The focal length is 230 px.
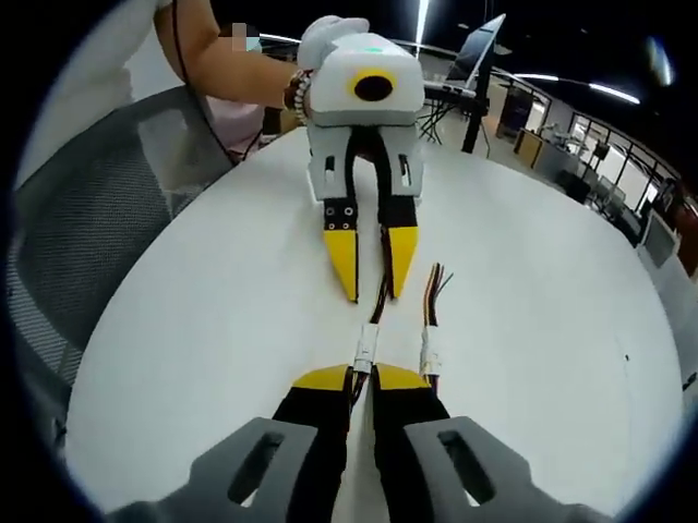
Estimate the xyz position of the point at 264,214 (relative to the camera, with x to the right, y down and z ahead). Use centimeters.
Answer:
(-9.6, -5.2, 21.9)

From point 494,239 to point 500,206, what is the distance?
102 millimetres

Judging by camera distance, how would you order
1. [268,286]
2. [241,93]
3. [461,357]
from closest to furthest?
[461,357] < [268,286] < [241,93]

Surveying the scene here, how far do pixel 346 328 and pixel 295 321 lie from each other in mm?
33

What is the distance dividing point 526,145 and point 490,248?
4.927 m

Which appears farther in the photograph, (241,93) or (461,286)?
(241,93)

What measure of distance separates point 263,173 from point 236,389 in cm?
27.6

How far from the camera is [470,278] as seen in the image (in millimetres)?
182

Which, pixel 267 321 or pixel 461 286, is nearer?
pixel 267 321

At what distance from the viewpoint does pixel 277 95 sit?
0.645 ft

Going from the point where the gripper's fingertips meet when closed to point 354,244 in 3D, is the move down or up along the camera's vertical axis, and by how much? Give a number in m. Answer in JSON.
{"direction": "up", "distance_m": 0.068}

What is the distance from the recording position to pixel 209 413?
0.298ft

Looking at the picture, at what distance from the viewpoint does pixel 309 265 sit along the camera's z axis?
0.176 metres

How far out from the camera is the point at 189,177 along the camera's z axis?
0.771 feet

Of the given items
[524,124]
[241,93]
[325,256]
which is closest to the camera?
[325,256]

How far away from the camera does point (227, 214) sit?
217mm

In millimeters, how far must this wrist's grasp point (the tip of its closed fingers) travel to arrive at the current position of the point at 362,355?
9

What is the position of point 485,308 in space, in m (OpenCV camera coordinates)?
(0.101, 0.035, 0.160)

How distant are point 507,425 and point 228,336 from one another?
0.627ft

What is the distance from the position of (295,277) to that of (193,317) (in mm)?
84

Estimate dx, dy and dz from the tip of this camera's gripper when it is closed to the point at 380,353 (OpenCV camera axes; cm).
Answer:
(0.2, -0.2, 0.4)

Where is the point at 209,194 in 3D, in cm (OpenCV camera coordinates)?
(-19.2, -9.1, 24.5)

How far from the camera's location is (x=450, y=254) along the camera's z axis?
20.0 centimetres

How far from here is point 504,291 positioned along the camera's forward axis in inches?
6.86

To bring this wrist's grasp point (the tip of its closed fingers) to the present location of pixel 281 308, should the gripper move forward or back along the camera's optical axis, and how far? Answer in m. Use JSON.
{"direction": "forward", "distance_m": 0.020}

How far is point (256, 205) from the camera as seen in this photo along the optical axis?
0.753 ft

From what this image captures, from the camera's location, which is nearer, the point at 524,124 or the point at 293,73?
the point at 293,73
